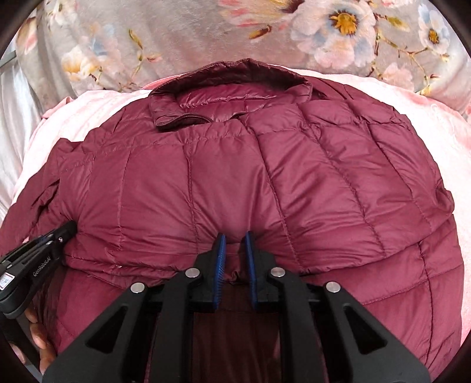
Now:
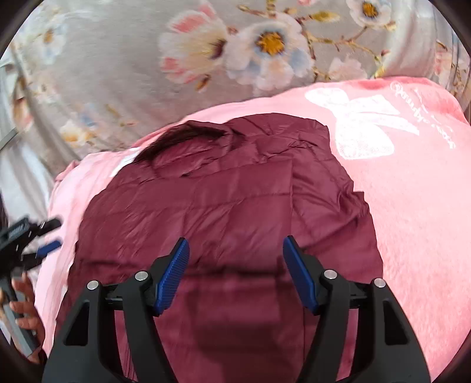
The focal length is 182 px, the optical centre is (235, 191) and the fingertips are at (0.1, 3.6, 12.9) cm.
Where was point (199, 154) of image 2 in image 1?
[254, 101]
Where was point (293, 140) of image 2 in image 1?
[391, 115]
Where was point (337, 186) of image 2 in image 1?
[434, 179]
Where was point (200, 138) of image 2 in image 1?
[254, 84]
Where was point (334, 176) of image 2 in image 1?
[430, 167]
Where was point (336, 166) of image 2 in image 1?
[428, 158]
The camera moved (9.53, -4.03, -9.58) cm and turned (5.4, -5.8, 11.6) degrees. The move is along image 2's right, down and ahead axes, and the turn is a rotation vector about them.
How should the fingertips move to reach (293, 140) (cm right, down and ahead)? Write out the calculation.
Match in image 1: (391, 115)
Lens distortion: too large to triangulate
Depth by eye ≈ 23.9 cm
Right of the camera ≈ 8.1 cm
Down from the camera ≈ -7.1 cm
Offset = (right, down, depth) - fingertips = (8.1, -7.1, 23.9) - (0.1, 3.6, 12.9) = (8.0, -10.7, 11.0) cm
Would the fingertips close on that exact spot? no
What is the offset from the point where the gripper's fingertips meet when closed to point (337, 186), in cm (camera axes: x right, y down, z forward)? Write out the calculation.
Match in image 1: (434, 179)
Lens distortion: too large to triangulate
Depth by eye ≈ 17.6 cm
Right of the camera ≈ 11.2 cm
Down from the camera ≈ -0.5 cm
Offset = (right, down, depth) - fingertips = (11.2, -0.5, 17.6) - (0.1, 3.6, 12.9) = (11.1, -4.1, 4.7) cm
Would the fingertips close on that exact spot? no
